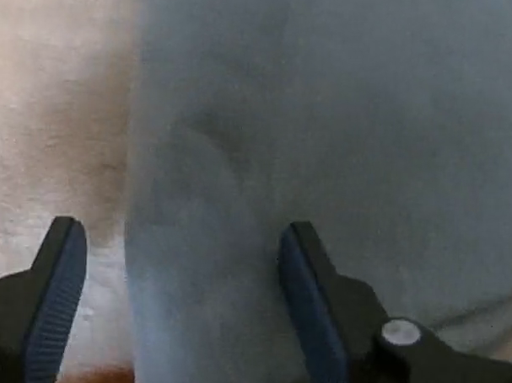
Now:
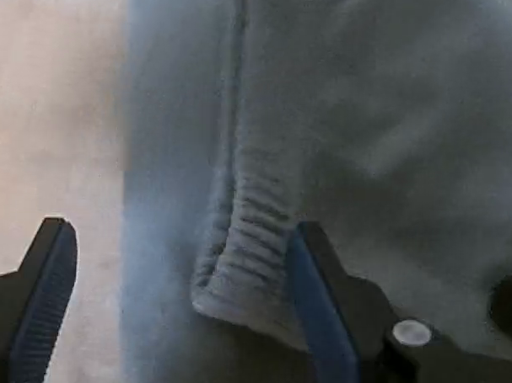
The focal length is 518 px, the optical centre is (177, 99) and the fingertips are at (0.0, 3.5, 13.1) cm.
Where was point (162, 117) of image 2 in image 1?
[172, 9]
